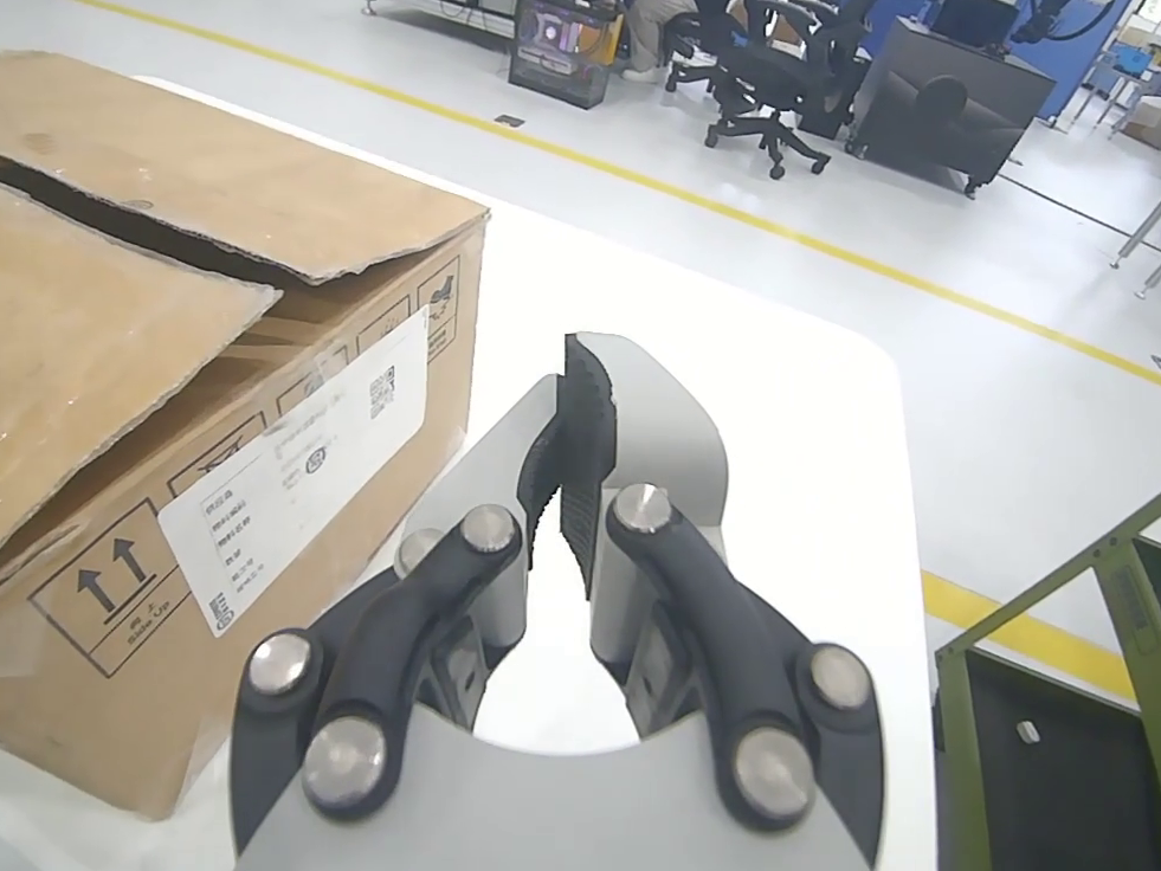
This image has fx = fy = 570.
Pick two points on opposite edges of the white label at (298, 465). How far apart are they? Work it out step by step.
Real span ≈ 12.2 cm
Edges: (186, 578), (428, 336)
Span in pixels = sqrt((428 - 186)^2 + (578 - 336)^2) = 342 px
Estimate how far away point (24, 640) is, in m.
0.124
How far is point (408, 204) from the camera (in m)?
0.235
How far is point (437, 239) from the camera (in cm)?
22.0
